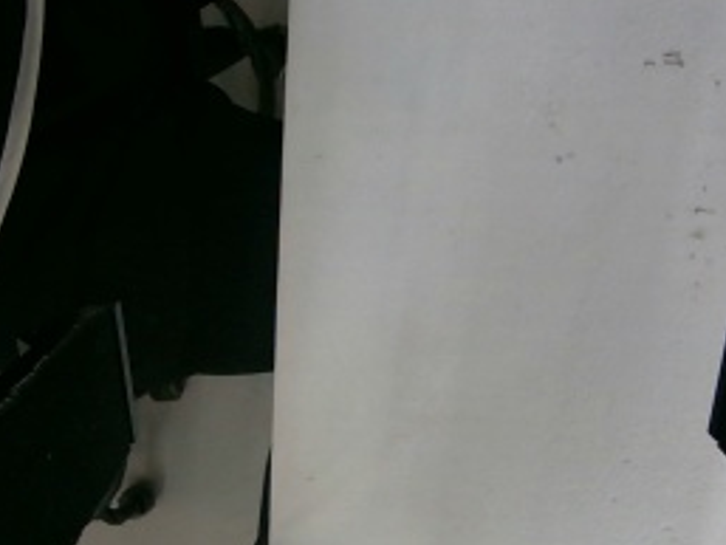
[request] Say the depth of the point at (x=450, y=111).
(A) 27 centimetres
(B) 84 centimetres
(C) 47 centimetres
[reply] A
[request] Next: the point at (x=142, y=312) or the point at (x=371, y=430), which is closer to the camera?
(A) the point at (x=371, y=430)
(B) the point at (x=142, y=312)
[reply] A
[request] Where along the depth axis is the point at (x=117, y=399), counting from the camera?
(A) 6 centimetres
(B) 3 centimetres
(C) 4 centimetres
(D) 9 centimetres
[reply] D
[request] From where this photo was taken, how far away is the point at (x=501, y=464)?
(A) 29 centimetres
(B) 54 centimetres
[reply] A
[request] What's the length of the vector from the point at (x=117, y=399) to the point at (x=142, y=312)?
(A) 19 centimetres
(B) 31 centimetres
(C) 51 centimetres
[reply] B
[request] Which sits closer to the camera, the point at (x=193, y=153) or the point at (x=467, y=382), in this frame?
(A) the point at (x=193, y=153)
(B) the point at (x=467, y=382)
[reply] B
